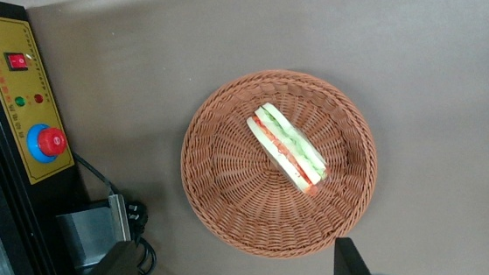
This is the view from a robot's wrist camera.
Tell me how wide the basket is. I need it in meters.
0.291 m.
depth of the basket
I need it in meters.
0.556 m.
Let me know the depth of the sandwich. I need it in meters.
0.461 m.
